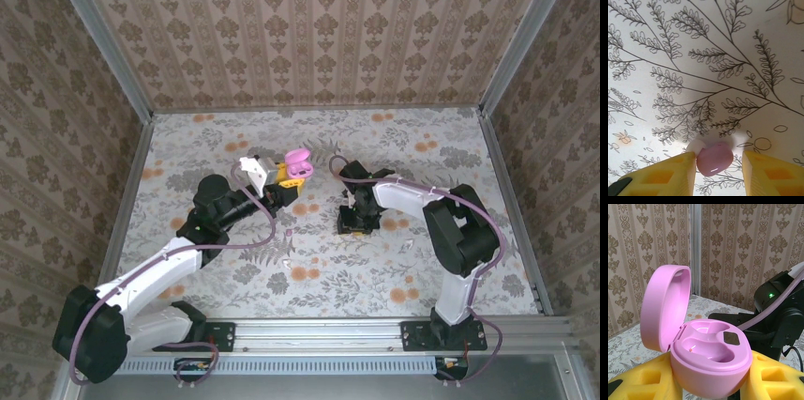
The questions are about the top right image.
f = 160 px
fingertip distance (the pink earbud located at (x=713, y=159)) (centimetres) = 0.5
